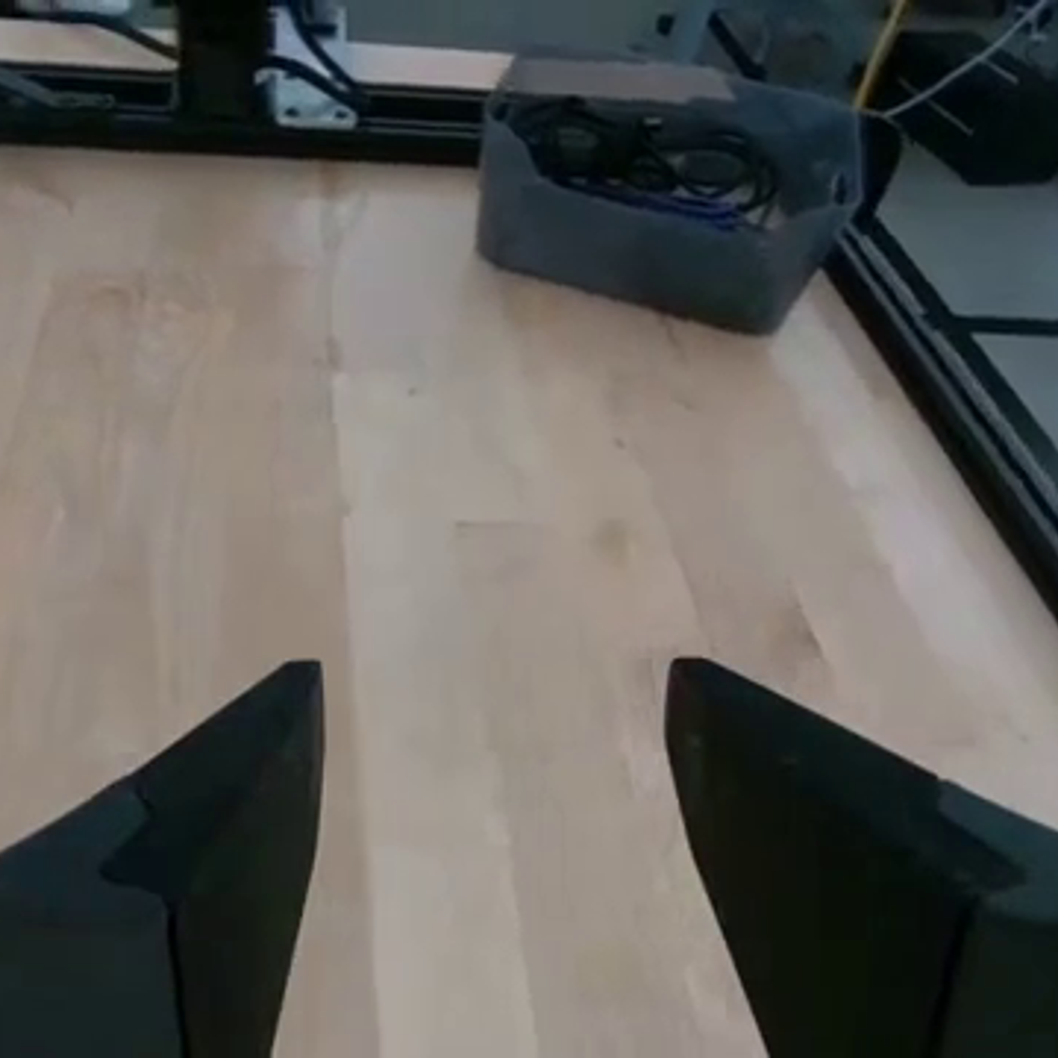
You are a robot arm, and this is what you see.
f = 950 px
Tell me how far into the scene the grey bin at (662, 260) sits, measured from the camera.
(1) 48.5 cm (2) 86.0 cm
1
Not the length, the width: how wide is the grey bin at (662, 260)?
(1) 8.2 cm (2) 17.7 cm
2
